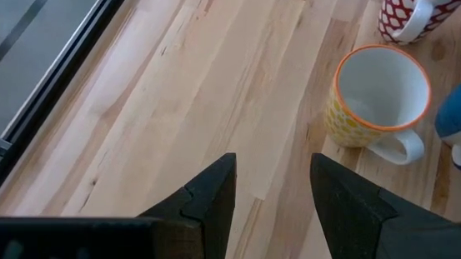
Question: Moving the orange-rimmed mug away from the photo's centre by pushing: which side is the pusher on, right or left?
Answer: left

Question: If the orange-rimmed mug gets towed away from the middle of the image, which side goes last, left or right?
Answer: left

